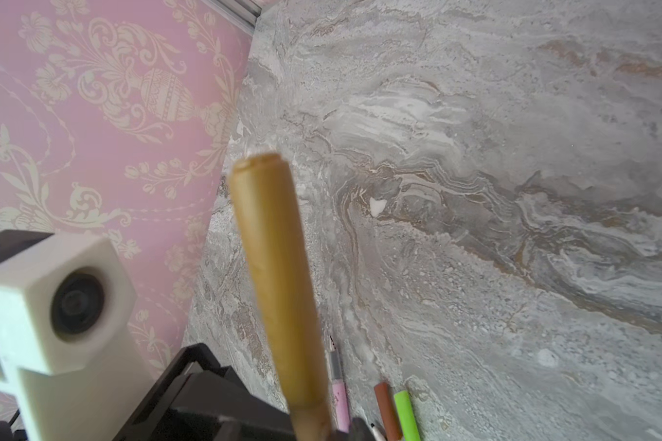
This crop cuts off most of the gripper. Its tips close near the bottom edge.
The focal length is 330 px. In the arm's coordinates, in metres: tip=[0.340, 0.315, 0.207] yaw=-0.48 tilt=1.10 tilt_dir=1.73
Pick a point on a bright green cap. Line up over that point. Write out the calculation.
Bright green cap: at (403, 405)
Where the gripper would land: (518, 405)
Gap right in the image ~ -0.077 m
Gap up in the image ~ -0.003 m
Image right, in the arm's axes = (cos(yaw), sin(yaw)) = (cos(-0.48), sin(-0.48)) = (0.887, -0.462)
Image up, in the arm's axes = (-sin(yaw), cos(yaw)) = (0.462, 0.887)
Move = gap right * image right + gap up * image up = -0.077 * (0.887, -0.462) + (-0.003) * (0.462, 0.887) = (-0.070, 0.033) m
New position = tip + move = (0.340, 0.315) + (-0.070, 0.033) = (0.270, 0.348) m
Distance to move = sqrt((-0.070)**2 + 0.033**2) = 0.077 m
Lined up before the move (within 0.02 m)? 0.077 >= 0.02, so no
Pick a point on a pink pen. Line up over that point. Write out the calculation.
Pink pen: at (339, 390)
Where the gripper would land: (518, 405)
Gap right in the image ~ -0.147 m
Gap up in the image ~ 0.005 m
Image right, in the arm's axes = (cos(yaw), sin(yaw)) = (cos(-0.48), sin(-0.48)) = (0.887, -0.462)
Image up, in the arm's axes = (-sin(yaw), cos(yaw)) = (0.462, 0.887)
Move = gap right * image right + gap up * image up = -0.147 * (0.887, -0.462) + 0.005 * (0.462, 0.887) = (-0.128, 0.072) m
New position = tip + move = (0.340, 0.315) + (-0.128, 0.072) = (0.212, 0.387) m
Distance to move = sqrt((-0.128)**2 + 0.072**2) = 0.147 m
Lined up before the move (within 0.02 m)? 0.147 >= 0.02, so no
